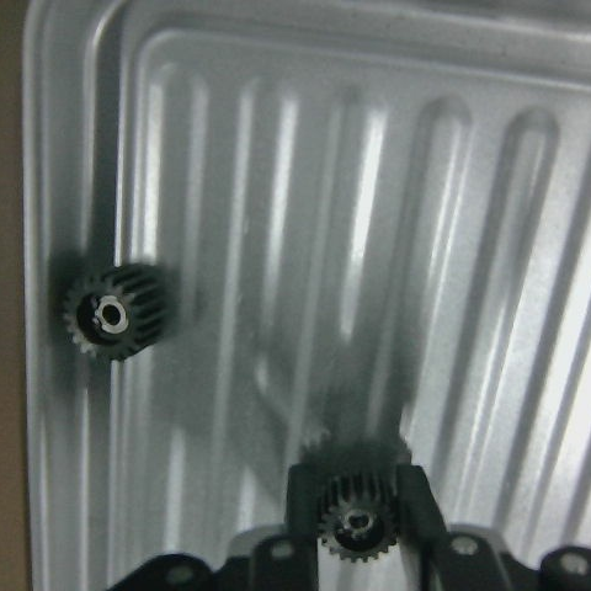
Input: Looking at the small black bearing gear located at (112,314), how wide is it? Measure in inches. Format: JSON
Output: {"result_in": 0.9}
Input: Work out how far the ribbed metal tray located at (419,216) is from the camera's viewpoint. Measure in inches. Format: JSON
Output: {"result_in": 5.4}
